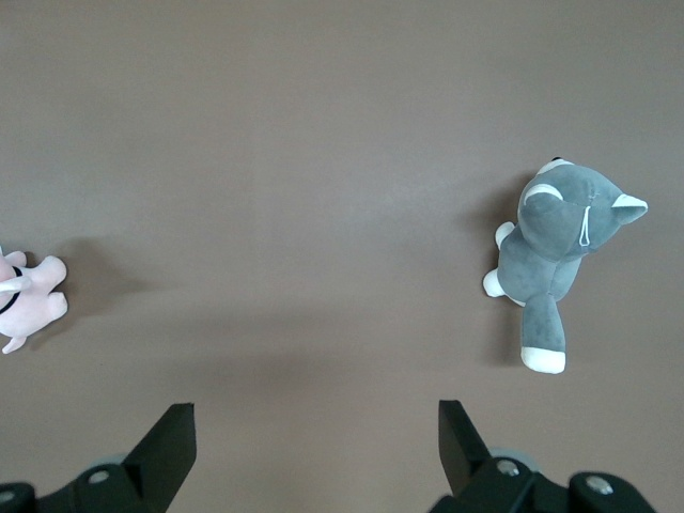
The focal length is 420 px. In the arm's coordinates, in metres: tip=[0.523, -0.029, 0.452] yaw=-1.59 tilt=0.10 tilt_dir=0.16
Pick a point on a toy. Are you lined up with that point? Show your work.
Toy: pixel (571, 208)
Spot straight below the gripper: (340, 293)
Gap right in the image ≈ 0.267 m
Gap up in the image ≈ 0.106 m
Image right, in the arm's axes = (cos(yaw), sin(yaw)) = (cos(-1.59), sin(-1.59)) = (-0.019, -1.000)
Image up, in the arm's axes = (-sin(yaw), cos(yaw)) = (1.000, -0.019)
Move = gap right × image right + gap up × image up = 0.267 × (-0.019, -1.000) + 0.106 × (1.000, -0.019) = (0.101, -0.269) m
New position = tip + move = (0.523, -0.029) + (0.101, -0.269) = (0.624, -0.298) m
Distance to move = √(0.101² + (-0.269)²) = 0.287 m
Lined up (within 0.02 m)? 0.287 ≥ 0.02, so no
